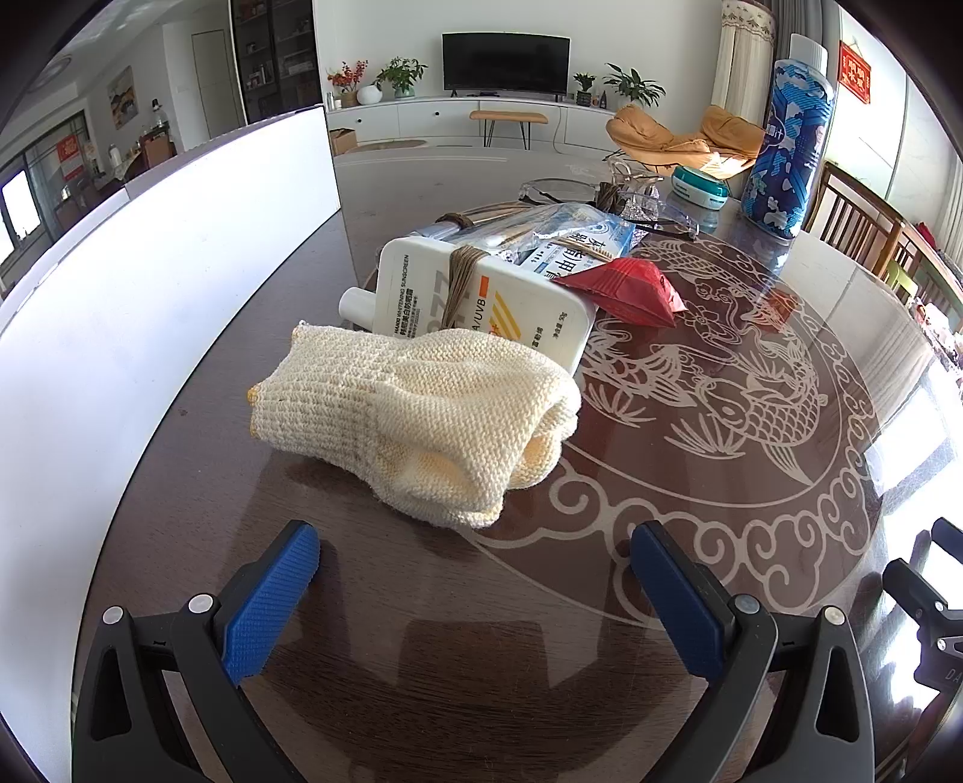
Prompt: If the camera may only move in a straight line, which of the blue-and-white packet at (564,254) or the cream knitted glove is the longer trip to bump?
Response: the blue-and-white packet

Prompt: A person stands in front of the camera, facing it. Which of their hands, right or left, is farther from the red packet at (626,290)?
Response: right

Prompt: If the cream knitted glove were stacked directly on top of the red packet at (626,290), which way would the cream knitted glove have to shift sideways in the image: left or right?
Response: right

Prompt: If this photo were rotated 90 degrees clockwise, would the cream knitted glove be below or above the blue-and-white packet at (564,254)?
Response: above

